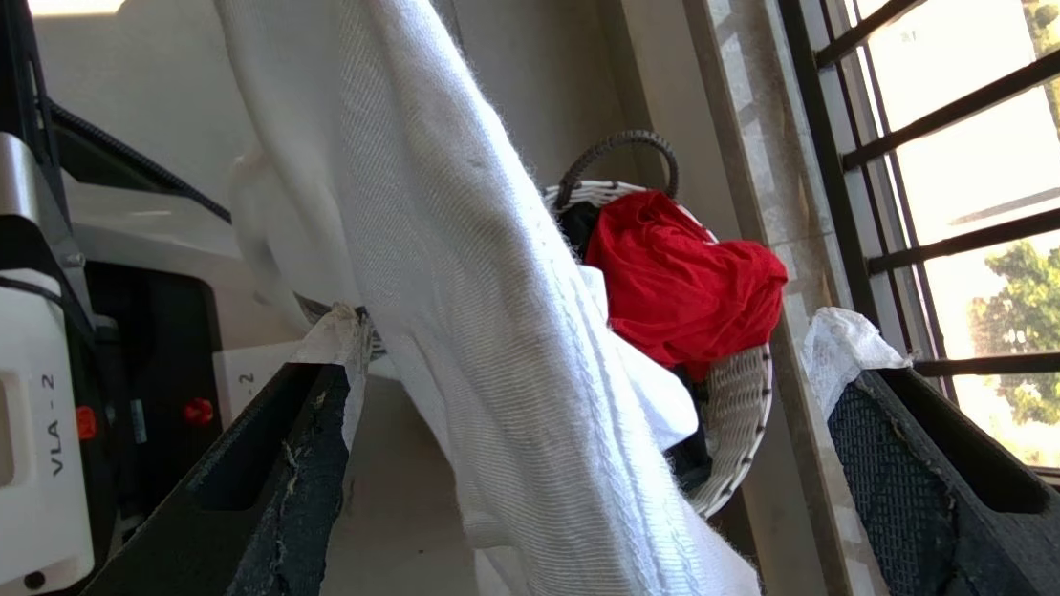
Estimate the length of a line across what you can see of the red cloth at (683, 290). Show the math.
Actual size ≈ 22.0 cm
Edges: (590, 240), (769, 336)
Size in the image = √((769 - 590)² + (336 - 240)²) = 203 px
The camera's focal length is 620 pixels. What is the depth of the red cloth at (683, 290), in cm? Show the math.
Depth = focal length · actual size / size in the image = 620 · 22.0 / 203 = 67.2 cm
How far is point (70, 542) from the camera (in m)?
0.36
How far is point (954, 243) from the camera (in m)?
0.64
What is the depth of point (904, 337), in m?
0.74
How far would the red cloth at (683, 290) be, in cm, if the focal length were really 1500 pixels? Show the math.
Depth = focal length · actual size / size in the image = 1500 · 22.0 / 203 = 162.6 cm
